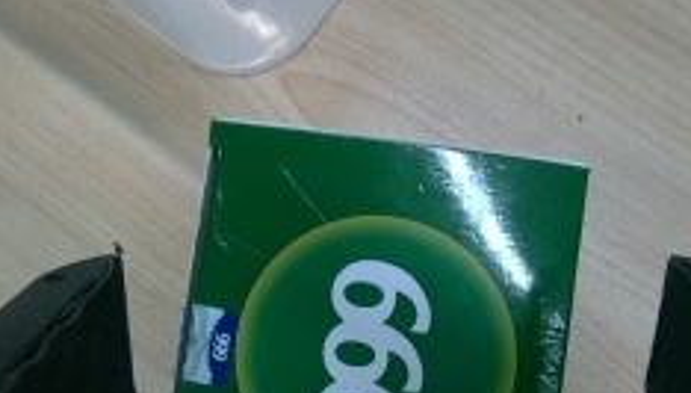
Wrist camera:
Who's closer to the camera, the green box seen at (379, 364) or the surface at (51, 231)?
The green box seen at (379, 364)
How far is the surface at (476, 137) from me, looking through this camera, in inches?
8 inches
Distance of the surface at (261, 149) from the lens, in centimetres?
13 centimetres
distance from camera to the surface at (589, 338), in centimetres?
19 centimetres
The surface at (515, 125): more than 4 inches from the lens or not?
Yes
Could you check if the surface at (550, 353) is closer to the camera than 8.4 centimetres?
No
